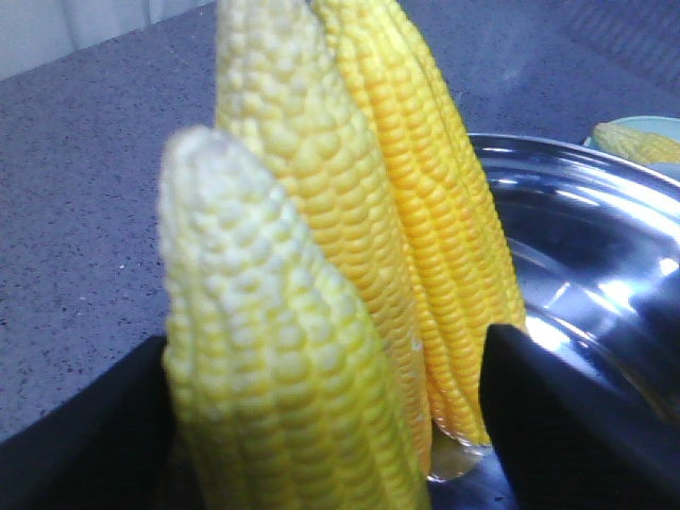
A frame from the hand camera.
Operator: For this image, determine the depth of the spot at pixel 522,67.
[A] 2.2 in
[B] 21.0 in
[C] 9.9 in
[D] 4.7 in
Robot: B
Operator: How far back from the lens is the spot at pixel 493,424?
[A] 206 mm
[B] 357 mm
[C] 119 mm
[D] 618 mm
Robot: C
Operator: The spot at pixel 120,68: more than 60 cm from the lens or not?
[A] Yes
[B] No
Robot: B
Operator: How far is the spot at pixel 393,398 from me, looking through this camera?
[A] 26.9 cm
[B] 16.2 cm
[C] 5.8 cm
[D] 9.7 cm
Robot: D
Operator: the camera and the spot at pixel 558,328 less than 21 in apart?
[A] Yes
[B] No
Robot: A
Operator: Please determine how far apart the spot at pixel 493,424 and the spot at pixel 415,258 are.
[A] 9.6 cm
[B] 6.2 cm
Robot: B
